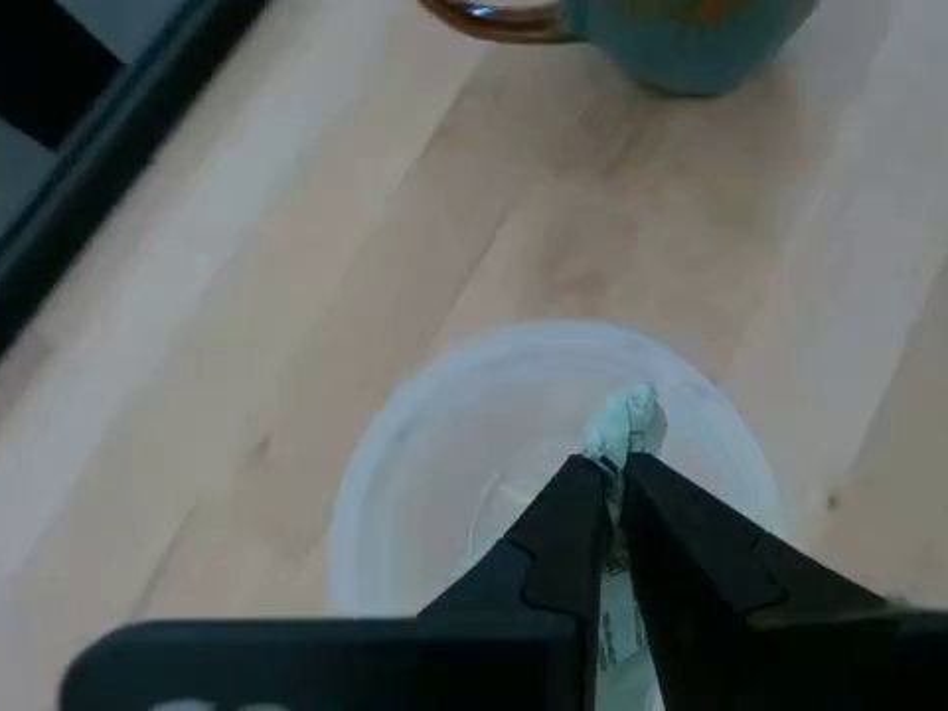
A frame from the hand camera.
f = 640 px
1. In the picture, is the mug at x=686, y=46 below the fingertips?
No.
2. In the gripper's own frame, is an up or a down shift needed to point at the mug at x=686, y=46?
It's up in the gripper's frame.
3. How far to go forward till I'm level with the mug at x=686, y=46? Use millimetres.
116 millimetres.
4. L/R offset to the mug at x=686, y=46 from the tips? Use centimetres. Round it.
About 3 centimetres right, I think.
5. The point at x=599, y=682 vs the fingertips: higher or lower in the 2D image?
The point at x=599, y=682 is lower in the 2D image.
